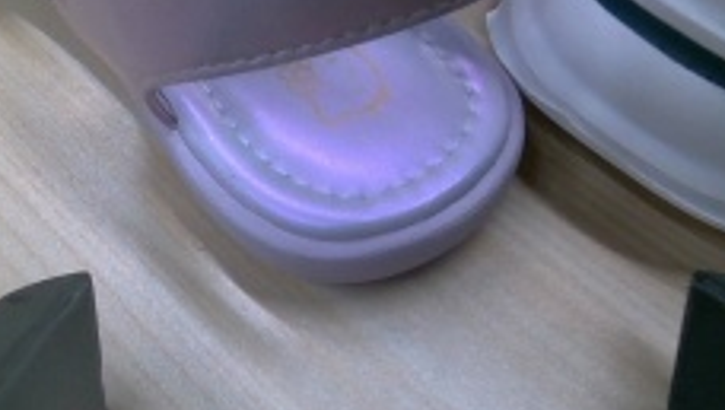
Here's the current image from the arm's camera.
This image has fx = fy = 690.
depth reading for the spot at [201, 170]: 106 millimetres.
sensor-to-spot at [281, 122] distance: 110 millimetres.
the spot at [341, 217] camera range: 100 millimetres.
